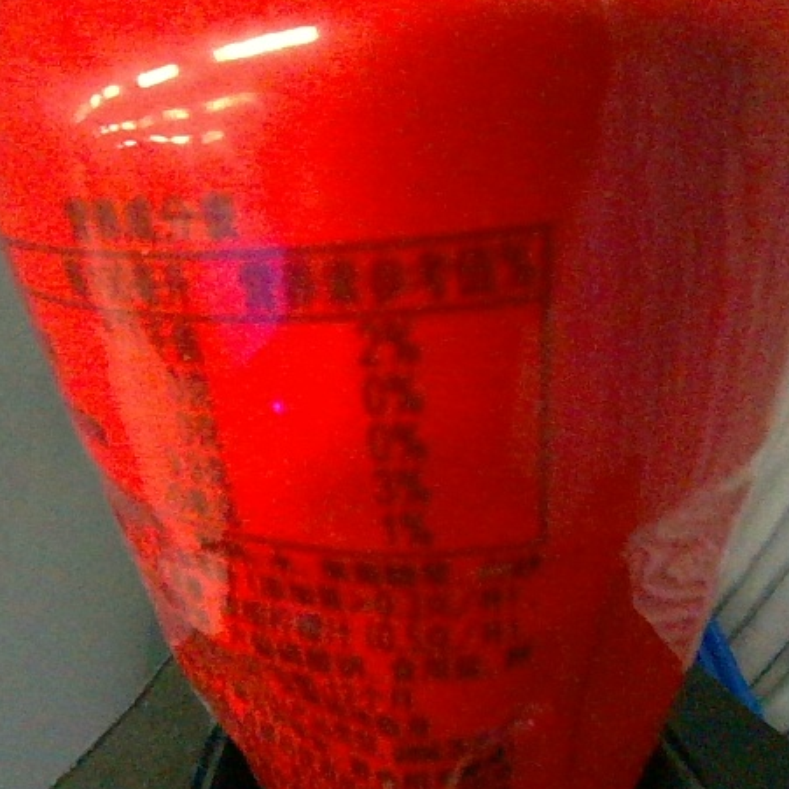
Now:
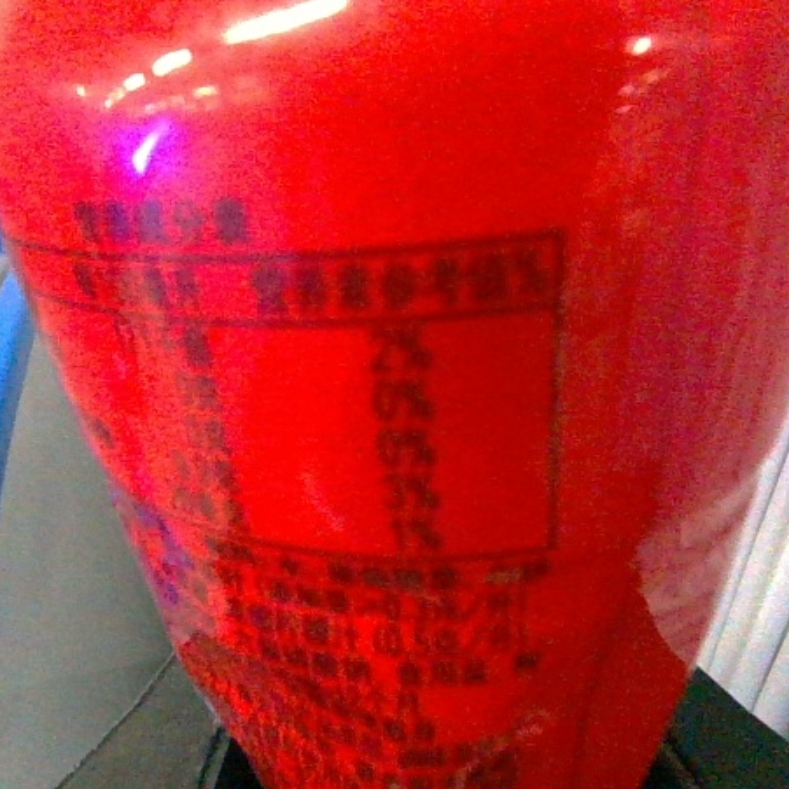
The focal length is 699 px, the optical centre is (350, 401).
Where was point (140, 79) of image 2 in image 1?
moved
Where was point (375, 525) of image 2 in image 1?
moved
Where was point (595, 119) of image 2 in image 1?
moved
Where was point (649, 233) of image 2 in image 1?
moved
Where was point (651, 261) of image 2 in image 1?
moved
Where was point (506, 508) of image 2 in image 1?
moved
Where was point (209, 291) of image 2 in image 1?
moved
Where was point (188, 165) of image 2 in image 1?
moved
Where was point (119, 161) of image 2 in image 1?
moved
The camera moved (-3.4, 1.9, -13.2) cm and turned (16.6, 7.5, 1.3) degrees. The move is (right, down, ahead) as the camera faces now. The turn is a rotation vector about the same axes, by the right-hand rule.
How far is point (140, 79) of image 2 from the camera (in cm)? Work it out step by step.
Match in image 1: it moved, so can't triangulate
Estimated depth ≈ 4.7 cm
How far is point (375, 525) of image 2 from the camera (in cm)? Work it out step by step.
Match in image 1: it moved, so can't triangulate
Estimated depth ≈ 5.1 cm
